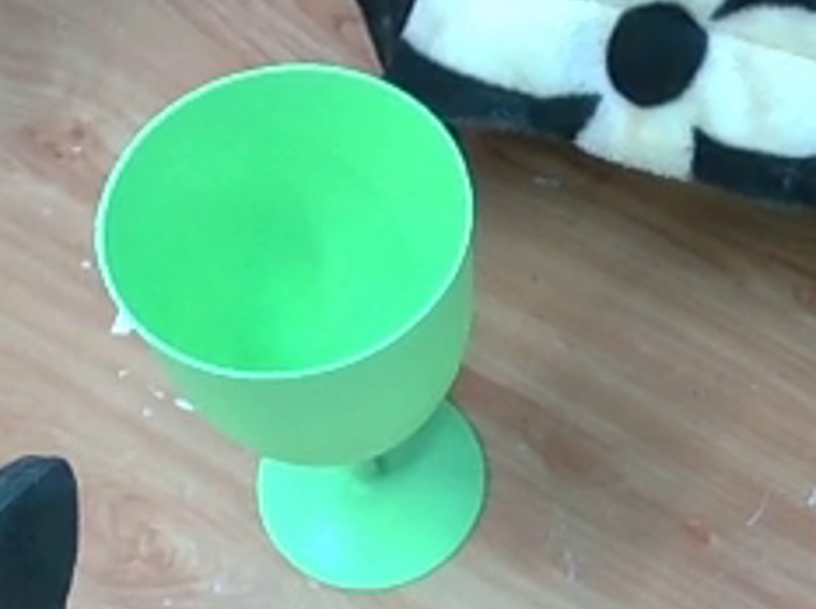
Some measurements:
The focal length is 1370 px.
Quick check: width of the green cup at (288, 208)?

2.9 in

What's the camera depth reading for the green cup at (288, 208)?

13.8 in

